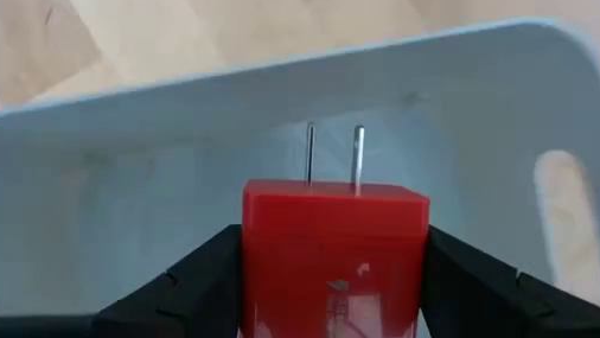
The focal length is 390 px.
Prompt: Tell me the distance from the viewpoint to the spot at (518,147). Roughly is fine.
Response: Roughly 19 centimeters.

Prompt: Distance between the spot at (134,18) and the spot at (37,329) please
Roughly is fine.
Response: 17 centimeters or so.

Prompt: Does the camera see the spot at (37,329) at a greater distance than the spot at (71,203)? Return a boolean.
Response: false

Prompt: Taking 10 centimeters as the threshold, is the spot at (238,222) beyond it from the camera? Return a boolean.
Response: true

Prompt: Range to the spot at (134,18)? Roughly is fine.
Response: 17 centimeters.

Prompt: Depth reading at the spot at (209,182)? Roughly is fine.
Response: Looks like 18 centimeters.

